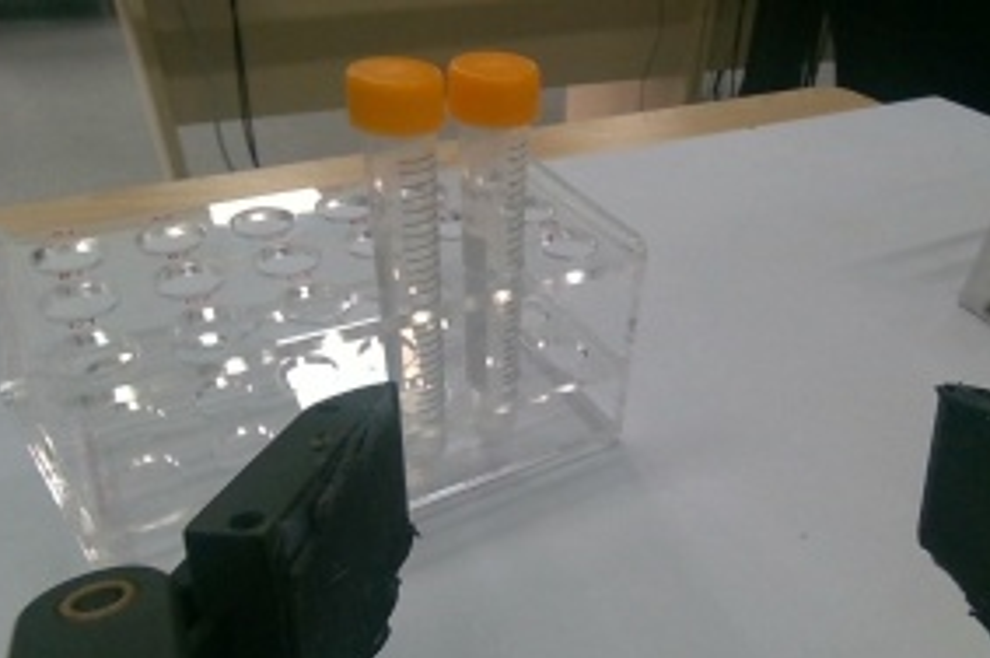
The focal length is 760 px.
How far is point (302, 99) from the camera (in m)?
1.43
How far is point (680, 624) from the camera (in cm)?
20.5
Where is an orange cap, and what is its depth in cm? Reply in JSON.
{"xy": [491, 78], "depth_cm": 16.6}
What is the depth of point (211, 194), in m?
0.42
